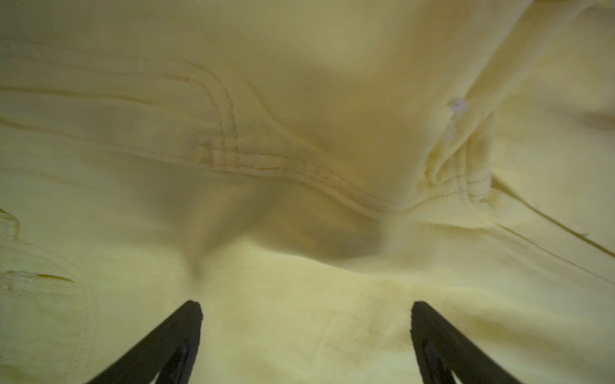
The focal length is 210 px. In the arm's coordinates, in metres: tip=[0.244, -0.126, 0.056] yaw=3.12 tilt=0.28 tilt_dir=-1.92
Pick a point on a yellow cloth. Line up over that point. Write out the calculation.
Yellow cloth: at (306, 165)
Where the gripper would land: (298, 264)
Error right in the picture ≈ 0.005 m
Error up in the picture ≈ 0.057 m
Picture right, in the arm's axes = (cos(yaw), sin(yaw)) = (cos(3.12), sin(3.12)) = (-1.000, 0.022)
Picture up, in the arm's axes = (-sin(yaw), cos(yaw)) = (-0.022, -1.000)
Move = error right × picture right + error up × picture up = 0.005 × (-1.000, 0.022) + 0.057 × (-0.022, -1.000) = (-0.006, -0.057) m
Target = tip + move = (0.244, -0.126) + (-0.006, -0.057) = (0.238, -0.183) m
Length of the move = √((-0.006)² + (-0.057)²) = 0.057 m
Lined up already (within 0.02 m)? 0.057 ≥ 0.02, so no
